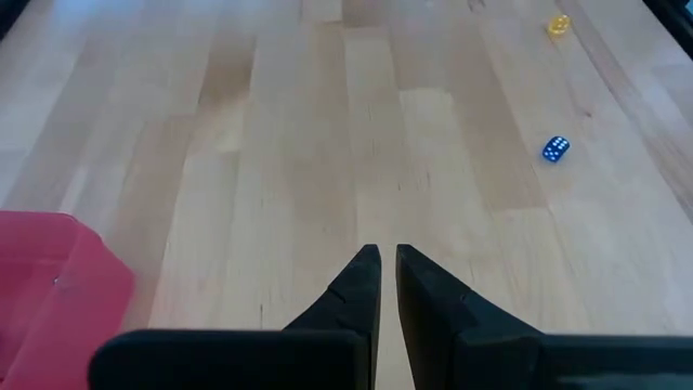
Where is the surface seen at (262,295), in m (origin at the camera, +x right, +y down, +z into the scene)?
(-0.061, 0.068, 0.246)

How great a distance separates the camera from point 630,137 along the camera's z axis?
308mm

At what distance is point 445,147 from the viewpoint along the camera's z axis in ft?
1.009

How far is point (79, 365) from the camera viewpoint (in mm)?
194

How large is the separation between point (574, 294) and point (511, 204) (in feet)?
0.251

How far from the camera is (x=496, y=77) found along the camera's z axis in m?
0.351

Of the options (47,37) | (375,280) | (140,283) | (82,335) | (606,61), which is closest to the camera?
(375,280)

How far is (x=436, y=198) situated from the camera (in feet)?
0.923

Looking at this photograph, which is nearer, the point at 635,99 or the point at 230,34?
the point at 635,99

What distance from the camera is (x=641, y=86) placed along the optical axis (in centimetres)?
33.9

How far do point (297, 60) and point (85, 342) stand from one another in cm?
30.4

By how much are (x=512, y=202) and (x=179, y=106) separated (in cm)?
31.9

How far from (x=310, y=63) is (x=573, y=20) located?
11.96 inches

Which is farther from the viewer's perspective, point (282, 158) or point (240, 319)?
point (282, 158)

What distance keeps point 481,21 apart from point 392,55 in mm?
120

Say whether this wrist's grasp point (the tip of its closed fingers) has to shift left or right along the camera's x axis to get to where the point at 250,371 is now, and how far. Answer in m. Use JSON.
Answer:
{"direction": "left", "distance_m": 0.021}

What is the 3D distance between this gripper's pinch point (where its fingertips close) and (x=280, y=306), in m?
0.154

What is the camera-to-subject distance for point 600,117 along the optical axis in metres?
0.320

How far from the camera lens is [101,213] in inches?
11.17

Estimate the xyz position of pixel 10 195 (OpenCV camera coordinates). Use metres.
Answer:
(-0.289, -0.002, 0.295)

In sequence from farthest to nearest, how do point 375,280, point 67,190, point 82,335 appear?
point 67,190 → point 82,335 → point 375,280

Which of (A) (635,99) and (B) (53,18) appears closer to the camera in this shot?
(A) (635,99)

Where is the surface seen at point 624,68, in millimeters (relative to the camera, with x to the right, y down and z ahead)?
(278, -131, 351)

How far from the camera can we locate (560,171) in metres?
0.291

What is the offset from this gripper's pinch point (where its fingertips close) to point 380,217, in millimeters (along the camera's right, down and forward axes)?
(14, -4, 165)

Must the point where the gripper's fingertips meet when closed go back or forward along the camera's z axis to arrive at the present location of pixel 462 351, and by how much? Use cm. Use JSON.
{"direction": "back", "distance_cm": 5.5}

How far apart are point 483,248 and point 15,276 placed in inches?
13.49
